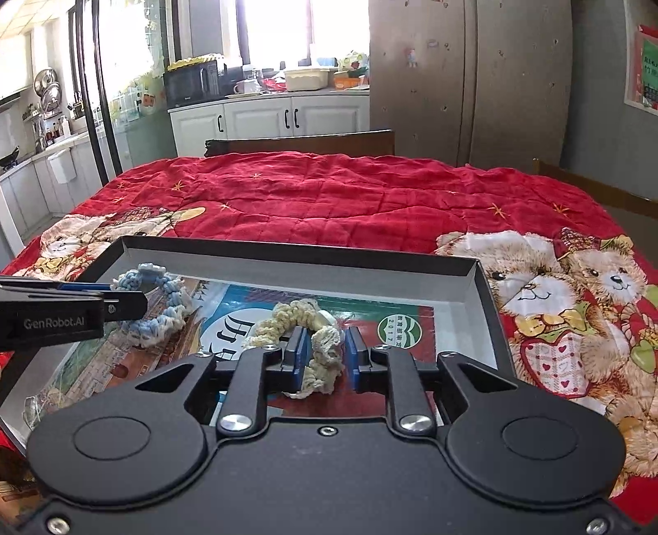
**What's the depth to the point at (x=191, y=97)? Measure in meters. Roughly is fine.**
~1.7 m.

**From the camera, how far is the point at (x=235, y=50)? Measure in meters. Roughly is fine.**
~1.8 m.

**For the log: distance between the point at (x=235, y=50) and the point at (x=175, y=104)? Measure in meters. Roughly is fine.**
~0.6 m.

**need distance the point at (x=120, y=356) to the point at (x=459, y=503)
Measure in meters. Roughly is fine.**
~0.2 m.

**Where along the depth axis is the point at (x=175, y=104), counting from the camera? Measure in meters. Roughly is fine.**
~1.7 m.

